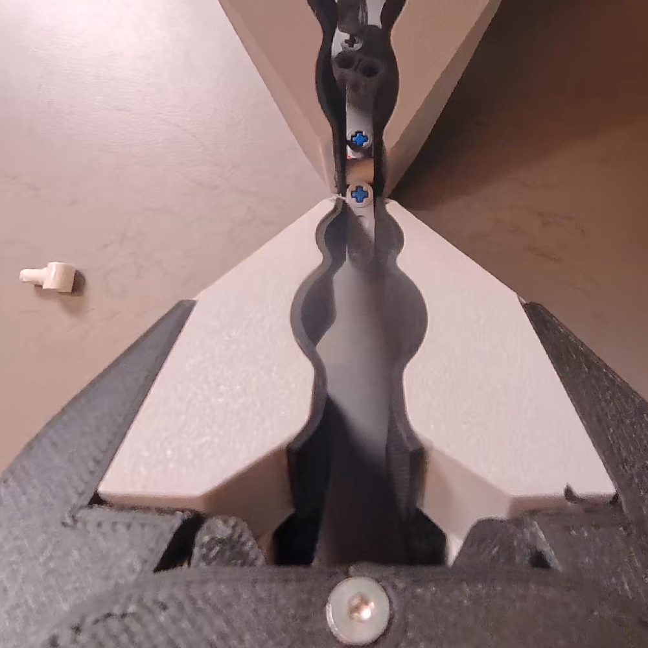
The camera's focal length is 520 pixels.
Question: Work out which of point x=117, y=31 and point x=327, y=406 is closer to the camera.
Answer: point x=327, y=406

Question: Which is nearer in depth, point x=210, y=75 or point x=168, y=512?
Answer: point x=168, y=512

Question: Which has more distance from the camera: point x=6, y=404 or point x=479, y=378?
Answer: point x=6, y=404

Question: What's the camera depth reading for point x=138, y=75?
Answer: ~17.4 centimeters

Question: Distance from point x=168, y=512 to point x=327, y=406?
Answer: ~8.5 centimeters

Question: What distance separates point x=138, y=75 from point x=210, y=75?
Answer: ~2.6 centimeters

